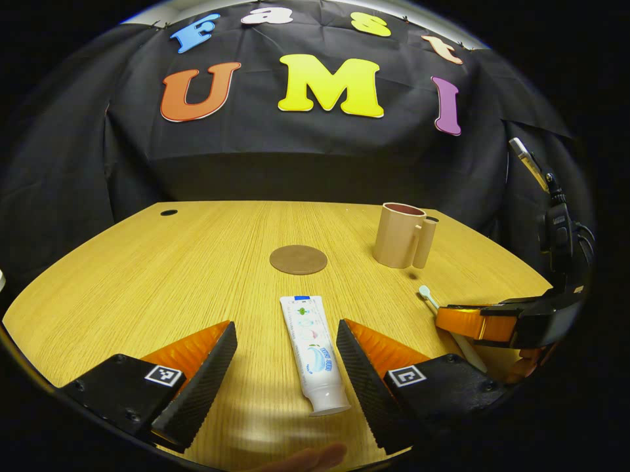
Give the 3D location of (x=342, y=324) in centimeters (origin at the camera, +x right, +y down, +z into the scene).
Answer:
(2.2, 7.4, 14.1)

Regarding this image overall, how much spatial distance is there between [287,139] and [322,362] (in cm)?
62.5

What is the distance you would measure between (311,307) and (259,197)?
20.31 inches

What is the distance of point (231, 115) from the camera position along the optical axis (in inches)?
19.95

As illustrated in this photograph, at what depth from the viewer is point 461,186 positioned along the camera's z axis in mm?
668

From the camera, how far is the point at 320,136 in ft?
1.90

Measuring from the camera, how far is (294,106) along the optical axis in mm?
532

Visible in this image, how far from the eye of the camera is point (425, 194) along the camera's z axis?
27.33 inches

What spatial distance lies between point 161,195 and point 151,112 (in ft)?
1.16

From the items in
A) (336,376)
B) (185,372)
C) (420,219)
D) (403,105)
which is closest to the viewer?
(185,372)

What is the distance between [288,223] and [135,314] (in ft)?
1.20

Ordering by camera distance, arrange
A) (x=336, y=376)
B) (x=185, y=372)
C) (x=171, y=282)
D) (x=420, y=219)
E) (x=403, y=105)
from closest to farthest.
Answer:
(x=185, y=372)
(x=336, y=376)
(x=171, y=282)
(x=420, y=219)
(x=403, y=105)

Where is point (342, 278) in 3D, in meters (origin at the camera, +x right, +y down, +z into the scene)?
(0.039, 0.067, 0.281)

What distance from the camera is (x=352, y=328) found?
0.13m

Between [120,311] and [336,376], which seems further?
[120,311]

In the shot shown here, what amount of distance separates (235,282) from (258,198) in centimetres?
43.9

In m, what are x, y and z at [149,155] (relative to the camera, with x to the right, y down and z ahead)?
(-0.528, -0.312, 0.479)

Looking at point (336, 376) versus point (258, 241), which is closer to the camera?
point (336, 376)

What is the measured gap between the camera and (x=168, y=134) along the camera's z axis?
1.557 ft

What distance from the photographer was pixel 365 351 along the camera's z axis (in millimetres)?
104

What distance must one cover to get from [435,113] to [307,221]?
67.0cm

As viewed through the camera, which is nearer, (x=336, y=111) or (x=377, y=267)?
(x=377, y=267)

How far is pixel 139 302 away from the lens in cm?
17.6
